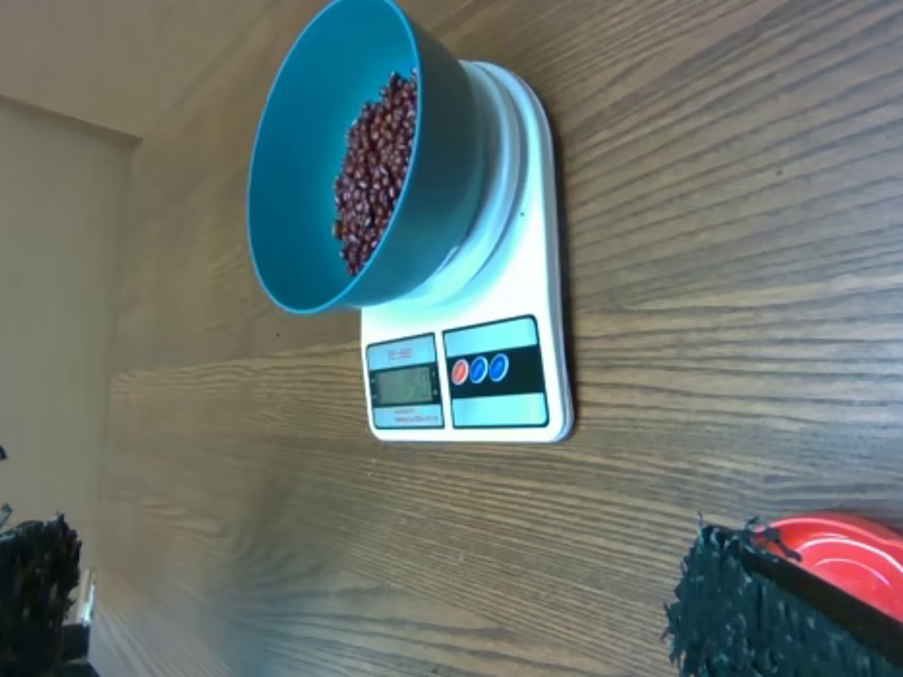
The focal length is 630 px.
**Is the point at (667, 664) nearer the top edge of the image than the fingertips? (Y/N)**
N.

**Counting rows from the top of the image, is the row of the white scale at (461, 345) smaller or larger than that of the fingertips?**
The row number is smaller for the white scale at (461, 345).

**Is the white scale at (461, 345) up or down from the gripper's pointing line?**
To aim directly at the white scale at (461, 345), the end effector must shift, in its own frame, down.

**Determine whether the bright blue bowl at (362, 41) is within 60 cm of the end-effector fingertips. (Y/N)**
Y.

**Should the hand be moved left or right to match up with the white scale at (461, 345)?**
From the hand's current position, the white scale at (461, 345) is to the right.

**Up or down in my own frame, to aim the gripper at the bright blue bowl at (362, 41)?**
In the tool frame, the vertical direction toward the bright blue bowl at (362, 41) is up.

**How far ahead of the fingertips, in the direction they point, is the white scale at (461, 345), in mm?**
The fingertips would draw even with the white scale at (461, 345) after a forward move of 241 mm.

